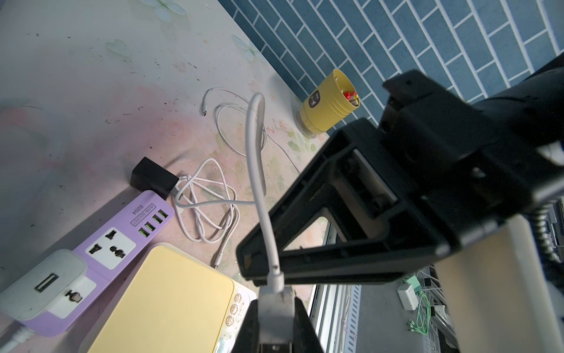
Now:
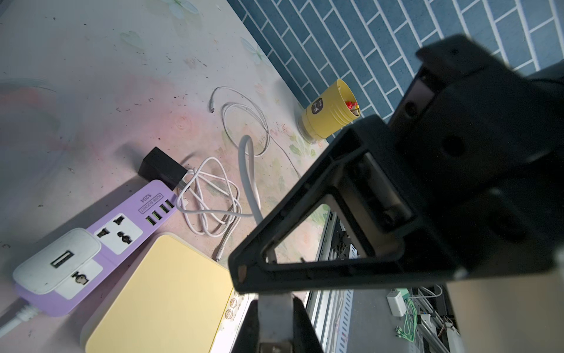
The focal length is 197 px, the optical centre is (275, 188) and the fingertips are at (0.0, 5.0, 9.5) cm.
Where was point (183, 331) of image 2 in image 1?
[182, 341]
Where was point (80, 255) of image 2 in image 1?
[65, 277]
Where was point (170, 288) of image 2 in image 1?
[166, 299]
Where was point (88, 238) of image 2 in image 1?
[73, 259]
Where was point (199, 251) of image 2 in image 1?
[197, 259]
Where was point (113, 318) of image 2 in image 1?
[109, 332]
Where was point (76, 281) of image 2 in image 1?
[70, 299]
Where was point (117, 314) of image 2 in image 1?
[113, 328]
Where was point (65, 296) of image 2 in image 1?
[58, 316]
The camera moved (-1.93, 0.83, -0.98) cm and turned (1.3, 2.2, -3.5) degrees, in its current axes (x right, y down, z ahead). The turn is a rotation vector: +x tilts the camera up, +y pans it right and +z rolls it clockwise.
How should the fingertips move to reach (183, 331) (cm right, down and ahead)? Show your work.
Match in image 1: (182, 341)
Lens distortion: small
With the camera's turn undone = (182, 341) rotated by (-1.3, -2.2, 3.5) degrees = (161, 345)
Shift in x = 161 - 183 = -22 px
Pixels from centre = 161 - 275 = -114 px
Depth = (focal length * move right - pixels from centre * move ahead) / shift = (197 * (-1.93) - (-114) * (-0.98)) / (-22) = (-380.21 - 111.72) / (-22) = -491.93 / (-22) = 22.4 cm
Right of the camera: about -10.4 cm
Down from the camera: about 15.1 cm
Offset = (right, down, depth) - fingertips = (-10.4, 15.1, 22.4) - (0.0, 5.0, 9.5) = (-10.4, 10.1, 12.9) cm
Between the fingers? no
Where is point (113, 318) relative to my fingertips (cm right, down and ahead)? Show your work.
Match in image 1: (109, 332)
Lens distortion: small
With the camera's turn undone = (109, 332) rotated by (-1.3, -2.2, 3.5) degrees = (83, 333)
Shift in x = 83 - 113 = -30 px
Pixels from centre = 83 - 275 = -192 px
Depth = (focal length * move right - pixels from centre * move ahead) / shift = (197 * (-1.93) - (-192) * (-0.98)) / (-30) = (-380.21 - 188.16) / (-30) = -568.37 / (-30) = 18.9 cm
Right of the camera: about -15.5 cm
Down from the camera: about 11.6 cm
Offset = (right, down, depth) - fingertips = (-15.5, 11.6, 18.9) - (0.0, 5.0, 9.5) = (-15.5, 6.6, 9.4) cm
Between the fingers? no
